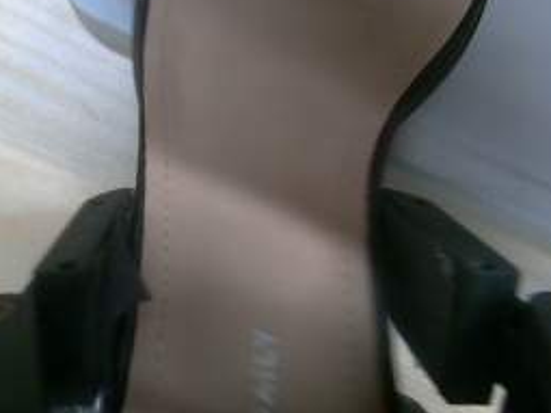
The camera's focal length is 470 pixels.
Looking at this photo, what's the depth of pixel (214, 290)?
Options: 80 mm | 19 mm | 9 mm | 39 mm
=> 80 mm
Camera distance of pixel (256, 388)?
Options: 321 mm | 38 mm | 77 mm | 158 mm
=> 77 mm
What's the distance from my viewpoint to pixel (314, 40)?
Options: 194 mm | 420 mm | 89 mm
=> 89 mm
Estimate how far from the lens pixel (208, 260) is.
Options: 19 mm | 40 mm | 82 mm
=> 82 mm
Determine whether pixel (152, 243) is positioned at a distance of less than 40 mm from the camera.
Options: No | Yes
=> No
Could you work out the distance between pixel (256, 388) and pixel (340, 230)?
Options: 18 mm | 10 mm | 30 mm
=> 30 mm
